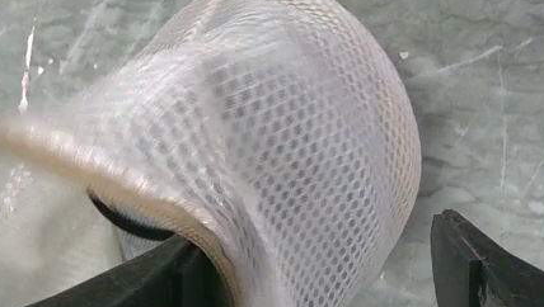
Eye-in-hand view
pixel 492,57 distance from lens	0.26 m.
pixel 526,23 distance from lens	0.25 m.
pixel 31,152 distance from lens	0.12 m.
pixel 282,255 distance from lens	0.15 m.
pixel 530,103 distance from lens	0.25 m.
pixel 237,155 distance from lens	0.15 m.
